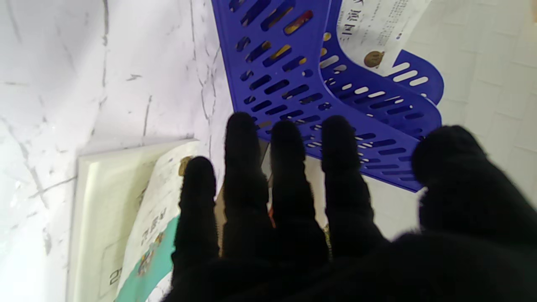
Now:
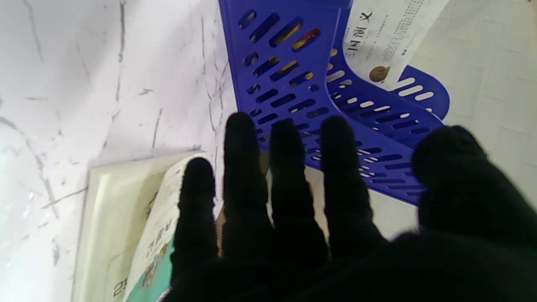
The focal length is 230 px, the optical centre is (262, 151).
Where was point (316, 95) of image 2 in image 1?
[310, 80]
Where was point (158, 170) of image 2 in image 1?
[150, 158]
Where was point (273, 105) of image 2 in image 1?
[267, 91]
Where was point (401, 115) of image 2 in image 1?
[395, 101]
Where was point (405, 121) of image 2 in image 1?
[399, 107]
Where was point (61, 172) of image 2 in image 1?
[48, 160]
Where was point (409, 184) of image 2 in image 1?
[402, 169]
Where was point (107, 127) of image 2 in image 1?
[94, 114]
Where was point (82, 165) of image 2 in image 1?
[70, 154]
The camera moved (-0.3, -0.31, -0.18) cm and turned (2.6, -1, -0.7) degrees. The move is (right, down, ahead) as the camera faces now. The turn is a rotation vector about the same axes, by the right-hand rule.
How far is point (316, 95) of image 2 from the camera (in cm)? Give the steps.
Same point in image 1: (310, 80)
Lens distortion: small
Corrected for the turn = (310, 80) rotated by (-2.6, 1, 0.7) degrees = (314, 92)
Disparity in y = 92 - 95 = -3 px, too small to triangulate
Depth by eye ≈ 26.4 cm
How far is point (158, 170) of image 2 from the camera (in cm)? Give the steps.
Same point in image 1: (150, 158)
Lens distortion: small
Corrected for the turn = (150, 158) rotated by (-2.6, 1, 0.7) degrees = (155, 167)
Disparity in x = 155 - 158 = -3 px, too small to triangulate
Depth by eye ≈ 26.2 cm
